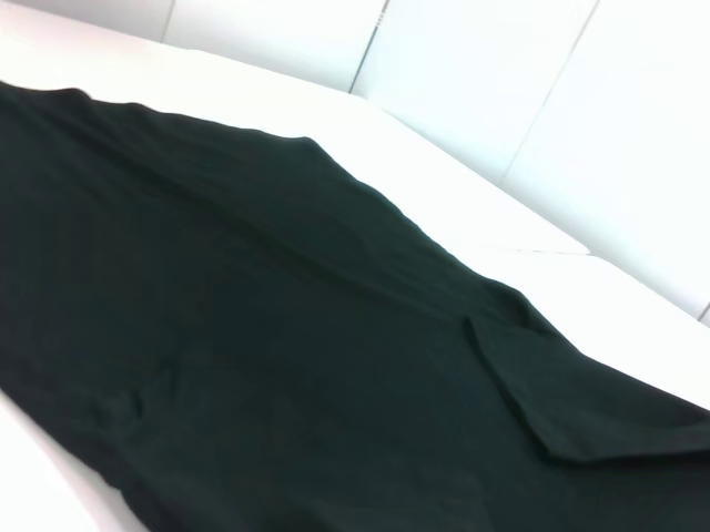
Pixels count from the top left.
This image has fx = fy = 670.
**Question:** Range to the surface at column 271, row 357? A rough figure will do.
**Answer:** 412mm.

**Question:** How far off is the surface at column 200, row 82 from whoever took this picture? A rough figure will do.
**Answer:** 927mm.

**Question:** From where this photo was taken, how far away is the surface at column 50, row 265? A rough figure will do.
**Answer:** 404mm.

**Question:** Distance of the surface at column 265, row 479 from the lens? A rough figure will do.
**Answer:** 321mm.

